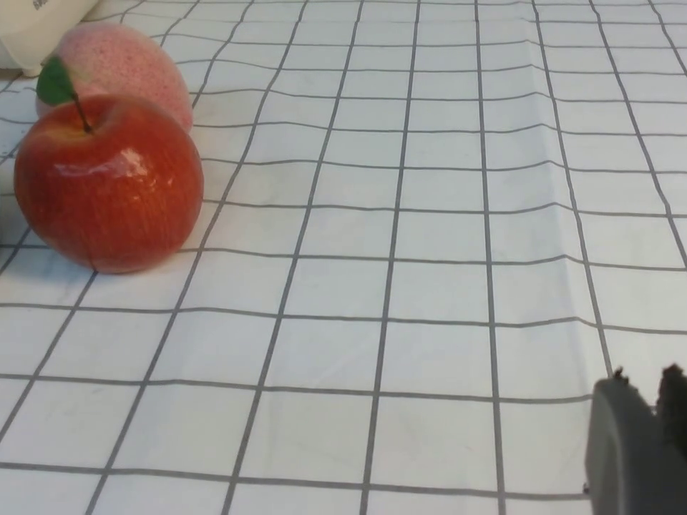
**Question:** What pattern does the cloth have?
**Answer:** It has a grid of thin dark lines.

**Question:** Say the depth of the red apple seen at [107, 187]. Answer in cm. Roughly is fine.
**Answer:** Roughly 28 cm

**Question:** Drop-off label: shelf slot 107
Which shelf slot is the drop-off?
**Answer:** The drop-off is shelf slot 107.

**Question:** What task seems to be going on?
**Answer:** Possibly picking up fruit

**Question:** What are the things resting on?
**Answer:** They are on a surface covered with a white cloth.

